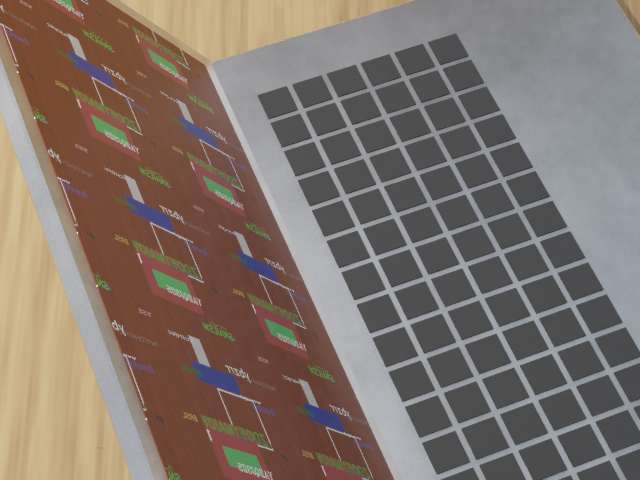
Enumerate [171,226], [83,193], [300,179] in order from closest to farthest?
[83,193], [171,226], [300,179]

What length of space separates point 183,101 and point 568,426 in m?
0.233

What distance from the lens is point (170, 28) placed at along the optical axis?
0.824 meters

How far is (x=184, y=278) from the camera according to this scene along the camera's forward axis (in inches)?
23.74

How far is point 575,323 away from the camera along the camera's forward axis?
71.1cm

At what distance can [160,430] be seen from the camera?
1.681 ft

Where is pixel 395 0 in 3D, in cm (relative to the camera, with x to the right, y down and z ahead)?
(4.1, -13.0, 83.5)

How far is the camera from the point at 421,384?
69.4cm

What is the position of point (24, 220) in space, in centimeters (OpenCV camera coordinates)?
(-14.6, -1.0, 75.8)

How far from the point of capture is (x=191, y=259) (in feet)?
2.035

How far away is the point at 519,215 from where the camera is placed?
745 millimetres

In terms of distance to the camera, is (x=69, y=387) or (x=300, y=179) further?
(x=300, y=179)

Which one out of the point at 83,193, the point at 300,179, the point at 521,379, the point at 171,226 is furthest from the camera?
the point at 300,179

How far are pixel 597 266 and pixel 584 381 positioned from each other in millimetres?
62

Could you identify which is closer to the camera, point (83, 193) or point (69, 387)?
point (83, 193)

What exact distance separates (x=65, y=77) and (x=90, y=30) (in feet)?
0.200

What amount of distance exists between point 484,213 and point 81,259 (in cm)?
26.2

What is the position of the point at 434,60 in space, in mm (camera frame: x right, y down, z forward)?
(59, -93, 797)

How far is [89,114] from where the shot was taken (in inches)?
24.48

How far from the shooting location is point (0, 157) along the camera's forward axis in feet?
2.554

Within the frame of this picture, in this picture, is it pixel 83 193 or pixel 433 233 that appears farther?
pixel 433 233

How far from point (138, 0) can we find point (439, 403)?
0.293 m
